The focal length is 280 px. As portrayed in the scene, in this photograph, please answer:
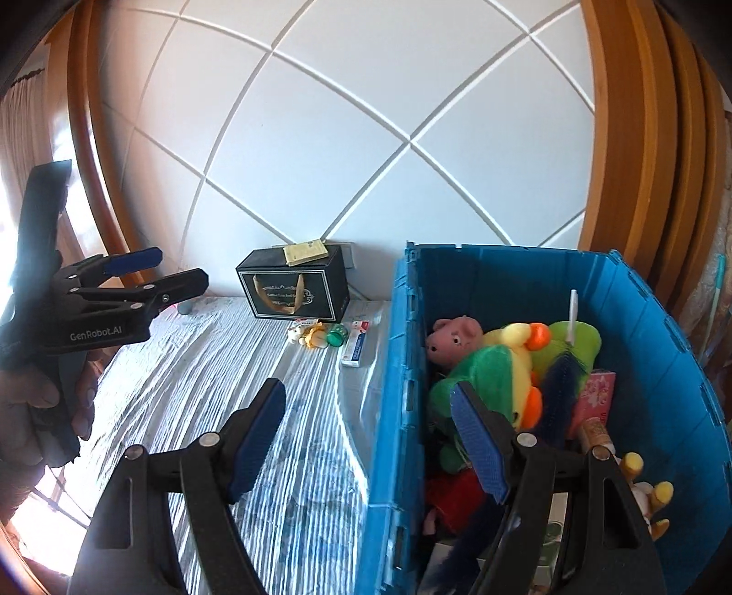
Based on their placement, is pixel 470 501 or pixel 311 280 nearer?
pixel 470 501

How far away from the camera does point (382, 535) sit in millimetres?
138

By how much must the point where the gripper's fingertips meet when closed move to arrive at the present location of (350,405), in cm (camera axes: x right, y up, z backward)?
(-3.2, -15.9, -42.5)

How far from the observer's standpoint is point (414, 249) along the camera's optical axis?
40.6 cm

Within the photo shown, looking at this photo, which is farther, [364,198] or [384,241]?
[384,241]

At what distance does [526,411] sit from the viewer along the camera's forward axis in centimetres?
22.9

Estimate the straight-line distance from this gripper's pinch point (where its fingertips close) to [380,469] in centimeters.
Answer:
9.7

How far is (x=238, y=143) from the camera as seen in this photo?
608mm

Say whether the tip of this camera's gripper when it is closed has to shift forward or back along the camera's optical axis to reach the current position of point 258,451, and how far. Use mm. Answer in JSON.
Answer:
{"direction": "back", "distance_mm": 42}

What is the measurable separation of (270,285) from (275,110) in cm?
46.6

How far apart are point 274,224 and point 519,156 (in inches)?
26.44

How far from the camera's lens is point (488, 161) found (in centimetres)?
53.7

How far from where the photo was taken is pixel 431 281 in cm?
46.4

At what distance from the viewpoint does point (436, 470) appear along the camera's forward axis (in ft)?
0.897

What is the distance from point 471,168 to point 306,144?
1.303ft

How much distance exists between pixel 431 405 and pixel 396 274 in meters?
0.215

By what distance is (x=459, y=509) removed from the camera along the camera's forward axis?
22.5cm

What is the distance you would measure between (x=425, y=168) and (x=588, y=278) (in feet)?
1.402

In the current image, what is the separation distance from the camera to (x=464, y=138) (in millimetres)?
517

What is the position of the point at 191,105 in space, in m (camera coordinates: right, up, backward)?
(-0.501, 0.589, -0.533)

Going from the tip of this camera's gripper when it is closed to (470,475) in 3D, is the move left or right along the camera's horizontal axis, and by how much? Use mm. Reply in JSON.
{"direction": "right", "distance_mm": 111}

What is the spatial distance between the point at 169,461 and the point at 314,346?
0.634 meters

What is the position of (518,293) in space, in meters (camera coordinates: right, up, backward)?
(0.266, 0.029, -0.439)

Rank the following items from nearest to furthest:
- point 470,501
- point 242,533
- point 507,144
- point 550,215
point 470,501 → point 242,533 → point 507,144 → point 550,215

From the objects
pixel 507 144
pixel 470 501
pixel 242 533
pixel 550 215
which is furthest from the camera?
pixel 550 215

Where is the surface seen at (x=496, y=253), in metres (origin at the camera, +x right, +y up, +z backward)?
(0.210, 0.091, -0.414)

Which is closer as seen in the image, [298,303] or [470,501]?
[470,501]
